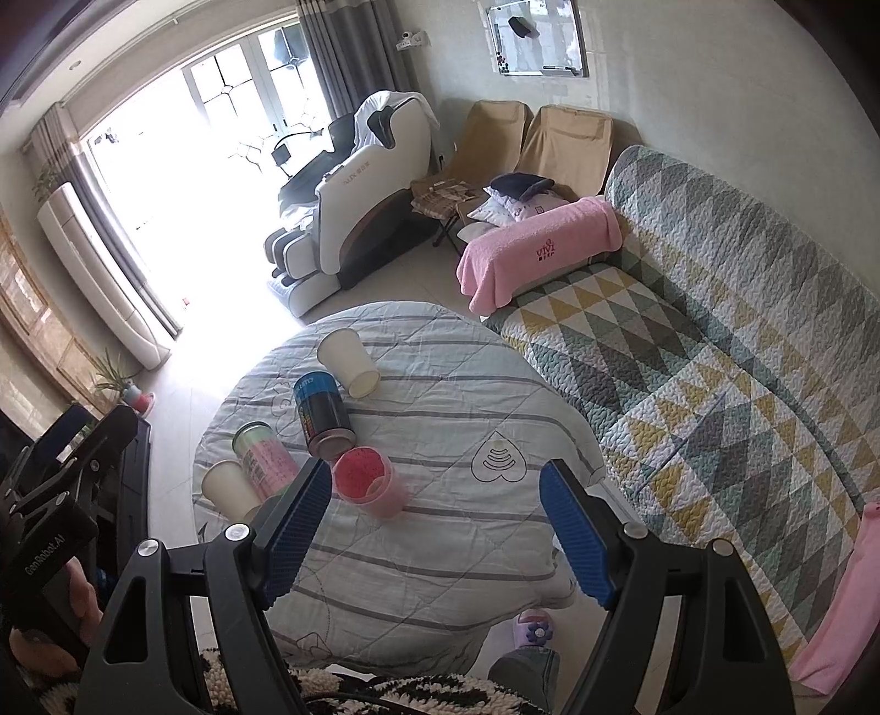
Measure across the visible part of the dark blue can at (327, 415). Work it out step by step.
Actual size ≈ 6.2 cm
Opposite edges: (301, 424), (346, 409)
Size in pixels = sqrt((346 - 301)^2 + (424 - 409)^2) = 47 px
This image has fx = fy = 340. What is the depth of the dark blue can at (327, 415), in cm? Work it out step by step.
Distance from the camera = focal length * actual size / size in pixels = 340 * 6.2 / 47 = 44.9 cm
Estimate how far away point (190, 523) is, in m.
1.18
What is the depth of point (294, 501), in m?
0.09
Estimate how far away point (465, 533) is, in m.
0.34
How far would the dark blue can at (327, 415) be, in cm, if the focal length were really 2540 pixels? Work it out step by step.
Distance from the camera = focal length * actual size / size in pixels = 2540 * 6.2 / 47 = 335.1 cm
